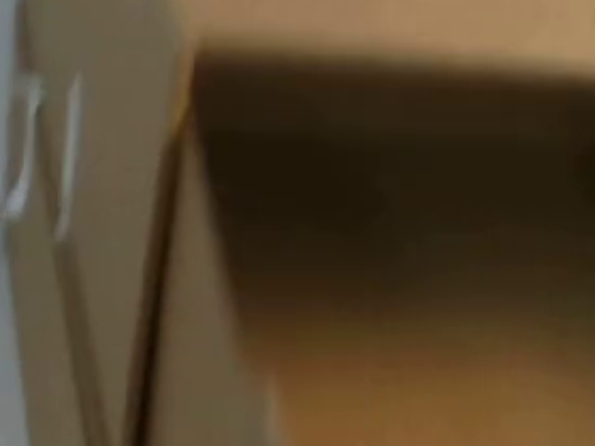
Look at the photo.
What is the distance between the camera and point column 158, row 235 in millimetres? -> Point column 158, row 235 sits 339 millimeters from the camera.
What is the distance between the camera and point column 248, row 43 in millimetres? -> Point column 248, row 43 sits 319 millimeters from the camera.
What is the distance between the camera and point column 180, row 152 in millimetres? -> Point column 180, row 152 sits 325 millimeters from the camera.
